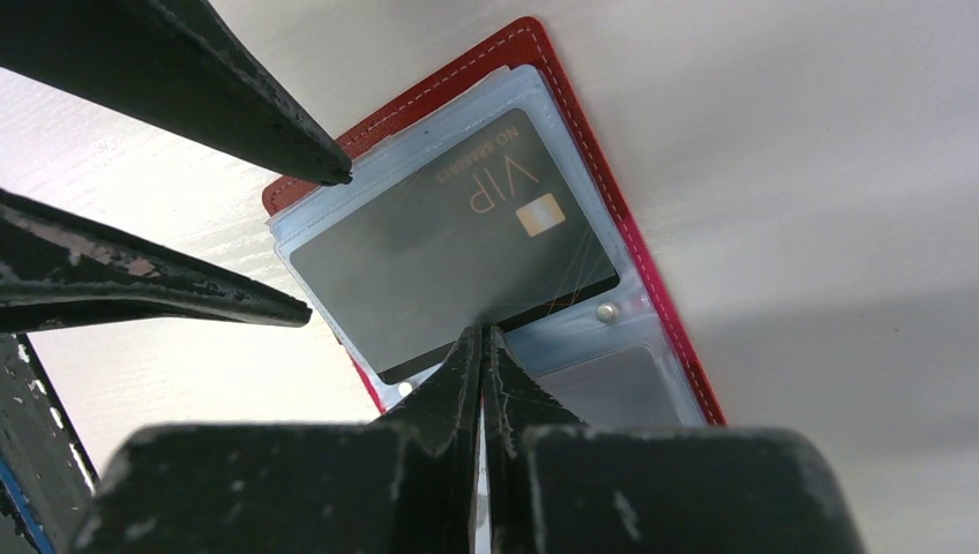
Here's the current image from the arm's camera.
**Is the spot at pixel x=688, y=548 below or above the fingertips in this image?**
below

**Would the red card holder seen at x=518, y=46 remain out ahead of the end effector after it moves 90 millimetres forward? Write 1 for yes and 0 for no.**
0

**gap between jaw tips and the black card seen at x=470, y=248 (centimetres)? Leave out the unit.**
2.7

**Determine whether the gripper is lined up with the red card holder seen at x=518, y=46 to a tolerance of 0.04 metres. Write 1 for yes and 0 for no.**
0

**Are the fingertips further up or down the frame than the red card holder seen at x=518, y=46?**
down

